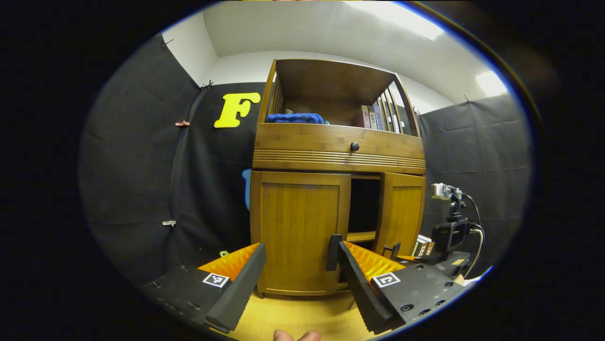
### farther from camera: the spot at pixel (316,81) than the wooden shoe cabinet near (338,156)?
yes

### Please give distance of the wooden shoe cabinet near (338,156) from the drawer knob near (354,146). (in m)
0.057 meters

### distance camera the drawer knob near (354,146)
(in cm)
39.3 centimeters

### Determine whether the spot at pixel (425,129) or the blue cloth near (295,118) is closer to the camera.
the blue cloth near (295,118)

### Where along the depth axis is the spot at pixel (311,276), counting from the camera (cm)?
38.9 centimeters

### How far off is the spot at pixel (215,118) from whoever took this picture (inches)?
32.4 inches

